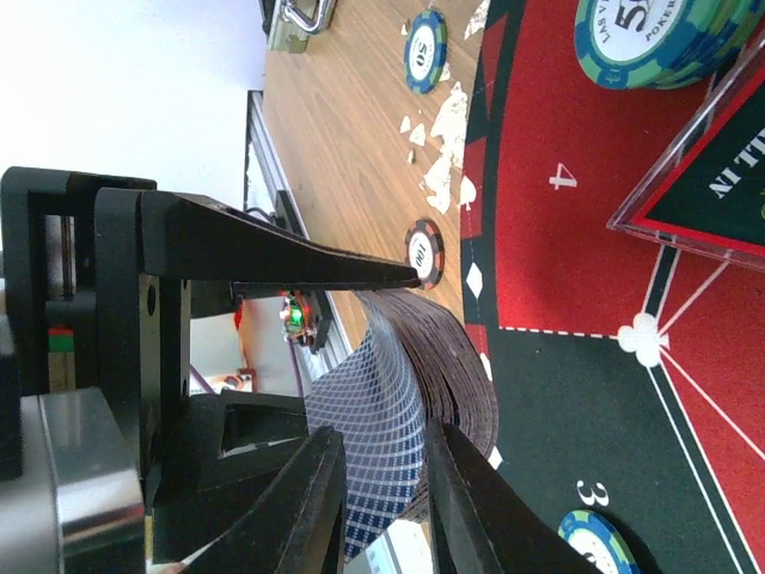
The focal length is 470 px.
What move in the gripper's own frame would carry the fingertips to the blue chip seen at [426, 42]? Answer in a sentence. Answer: From the current fingertip position, the blue chip seen at [426, 42] is reached by moving 21 mm right, 80 mm up and 199 mm forward.
